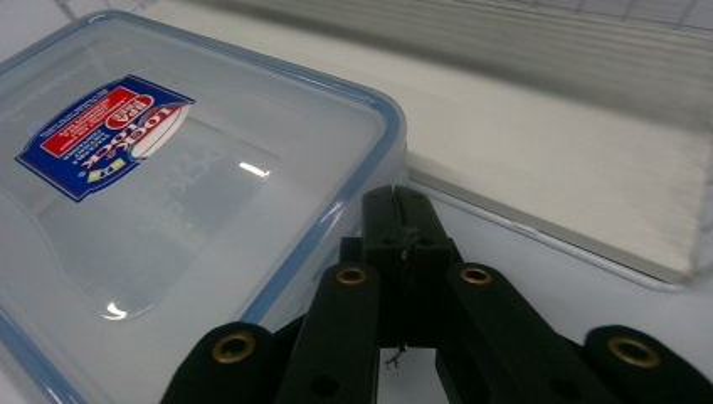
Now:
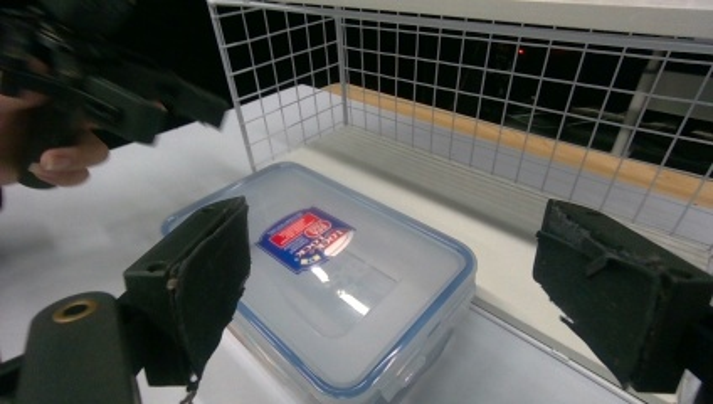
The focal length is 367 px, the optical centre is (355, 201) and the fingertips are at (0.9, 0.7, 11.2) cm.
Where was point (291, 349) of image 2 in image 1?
[48, 354]
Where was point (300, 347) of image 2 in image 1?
[68, 347]
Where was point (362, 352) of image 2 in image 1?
[179, 336]
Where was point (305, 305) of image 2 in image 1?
[86, 261]
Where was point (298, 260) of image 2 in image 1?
[85, 174]
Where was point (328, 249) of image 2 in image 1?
[141, 145]
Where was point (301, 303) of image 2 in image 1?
[81, 258]
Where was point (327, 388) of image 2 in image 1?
out of view
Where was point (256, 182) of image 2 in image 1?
[46, 53]
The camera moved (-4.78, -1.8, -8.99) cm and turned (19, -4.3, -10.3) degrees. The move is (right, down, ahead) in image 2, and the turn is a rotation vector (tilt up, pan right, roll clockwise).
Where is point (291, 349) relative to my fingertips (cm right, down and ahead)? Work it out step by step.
Match in image 1: (48, 354)
Lens distortion: small
Without the rotation = (48, 354) rotated by (-19, 4.3, 10.3) degrees = (5, 439)
Shift in x = 5 - 291 = -286 px
Pixels from centre = 5 - 355 = -350 px
Depth = (focal length * move right - pixels from centre * move ahead) / shift = (367 * (-4.78) - (-350) * (-8.99)) / (-286) = (-1754.26 - 3146.5) / (-286) = -4900.76 / (-286) = 17.1 cm
Right of the camera = (x - centre x) * depth / focal length = (291 - 355) * 17.1 / 367 = -3.0 cm
Down from the camera = (y - centre y) * depth / focal length = (349 - 201) * 17.1 / 367 = 6.9 cm
From the fingertips = (right, down, depth) - fingertips = (-3.0, 6.9, 17.1) - (0.9, 0.7, 11.2) = (-3.9, 6.2, 5.9) cm
Would the fingertips close on that exact spot? no
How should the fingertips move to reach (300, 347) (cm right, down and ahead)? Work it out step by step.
Match in image 1: (68, 347)
Lens distortion: small
Without the rotation = (68, 347) rotated by (-19, 4.3, 10.3) degrees = (28, 435)
Shift in x = 28 - 300 = -272 px
Pixels from centre = 28 - 355 = -327 px
Depth = (focal length * move right - pixels from centre * move ahead) / shift = (367 * (-4.78) - (-327) * (-8.99)) / (-272) = (-1754.26 - 2939.73) / (-272) = -4693.99 / (-272) = 17.3 cm
Right of the camera = (x - centre x) * depth / focal length = (300 - 355) * 17.3 / 367 = -2.6 cm
Down from the camera = (y - centre y) * depth / focal length = (347 - 201) * 17.3 / 367 = 6.9 cm
From the fingertips = (right, down, depth) - fingertips = (-2.6, 6.9, 17.3) - (0.9, 0.7, 11.2) = (-3.5, 6.2, 6.1) cm
Would the fingertips close on that exact spot? no
